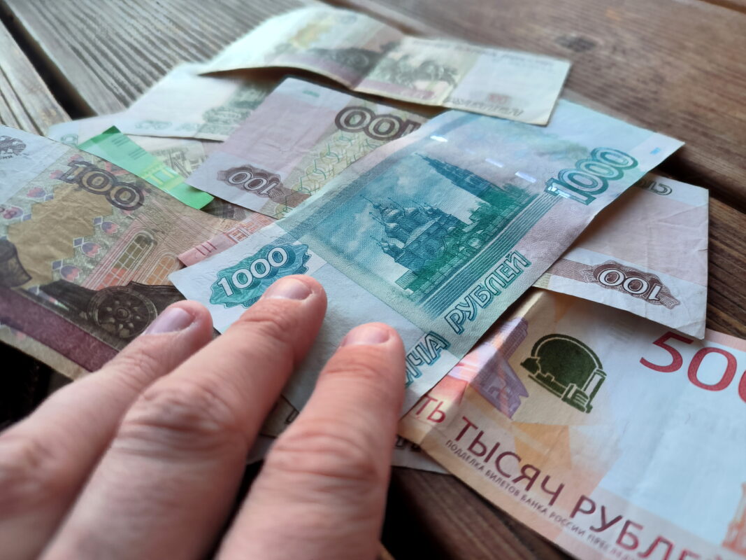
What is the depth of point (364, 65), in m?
0.217
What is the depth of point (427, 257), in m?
0.151
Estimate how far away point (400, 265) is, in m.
0.151
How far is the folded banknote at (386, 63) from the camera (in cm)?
22.3
